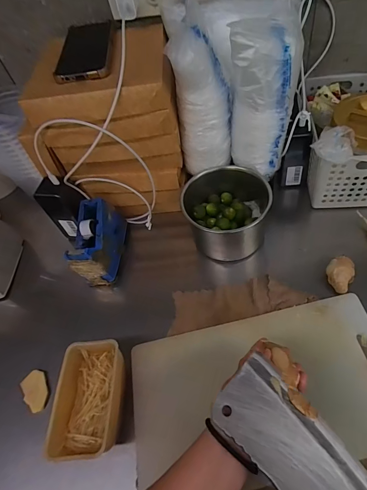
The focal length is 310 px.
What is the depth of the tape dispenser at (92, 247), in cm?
57.2
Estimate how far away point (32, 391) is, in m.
0.465
